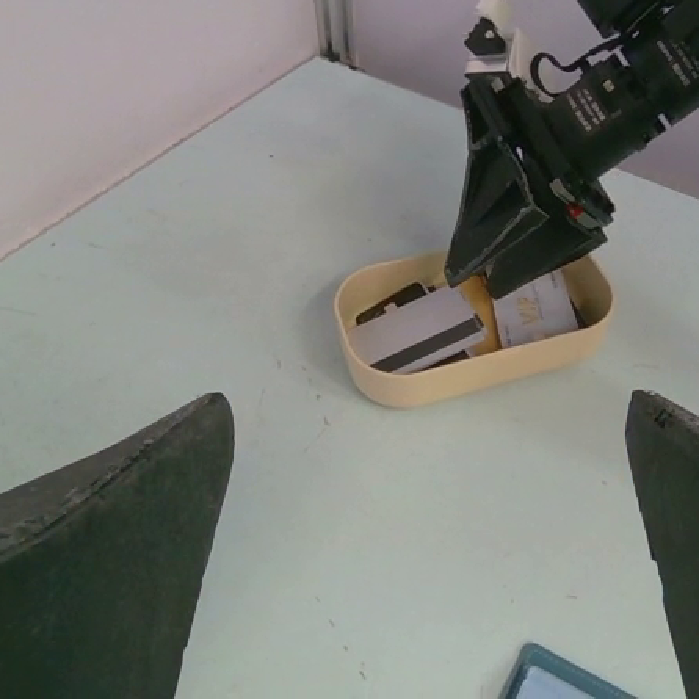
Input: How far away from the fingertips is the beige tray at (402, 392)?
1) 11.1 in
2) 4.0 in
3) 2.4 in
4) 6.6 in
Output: 1
